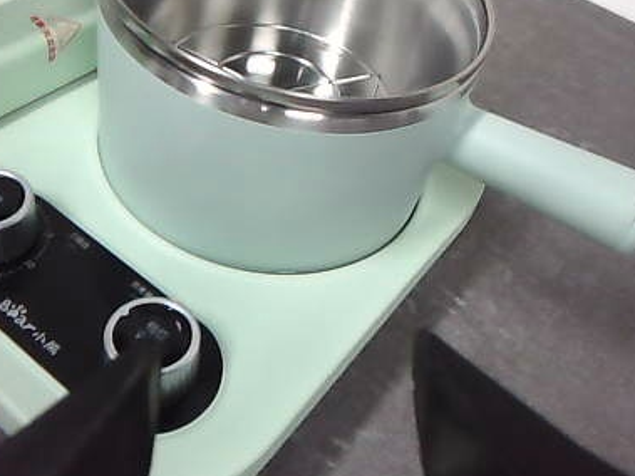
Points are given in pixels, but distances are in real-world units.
The distance from the spot at pixel column 456, row 414 to the spot at pixel column 113, row 446 is 44 mm.
Measured from the camera, the spot at pixel column 113, row 446 is 98 mm away.
The actual distance between the spot at pixel column 111, row 245 and the spot at pixel column 570, row 121 is close to 347 mm.
